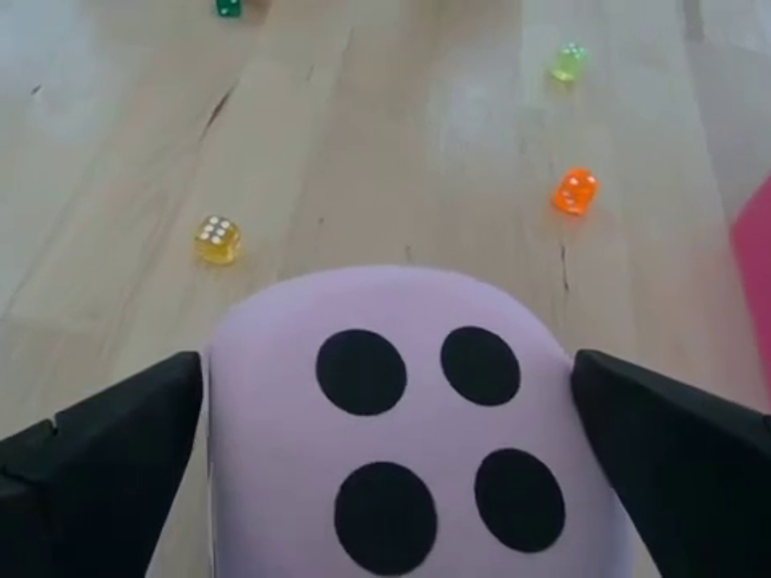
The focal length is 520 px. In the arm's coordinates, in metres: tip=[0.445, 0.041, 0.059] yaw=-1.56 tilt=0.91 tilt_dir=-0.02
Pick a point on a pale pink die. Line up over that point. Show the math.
Pale pink die: at (413, 419)
Spot straight below the gripper: (393, 376)
Error right in the image ≈ 0.002 m
Error up in the image ≈ -0.012 m
Image right, in the arm's axes = (cos(yaw), sin(yaw)) = (cos(-1.56), sin(-1.56)) = (0.011, -1.000)
Image up, in the arm's axes = (-sin(yaw), cos(yaw)) = (1.000, 0.011)
Move = error right * image right + error up * image up = 0.002 * (0.011, -1.000) + (-0.012) * (1.000, 0.011) = (-0.012, -0.002) m
Target = tip + move = (0.445, 0.041) + (-0.012, -0.002) = (0.433, 0.039) m
Distance to move = sqrt((-0.012)^2 + (-0.002)^2) = 0.012 m
Lined up already (within 0.02 m)? 0.012 < 0.02, so yes
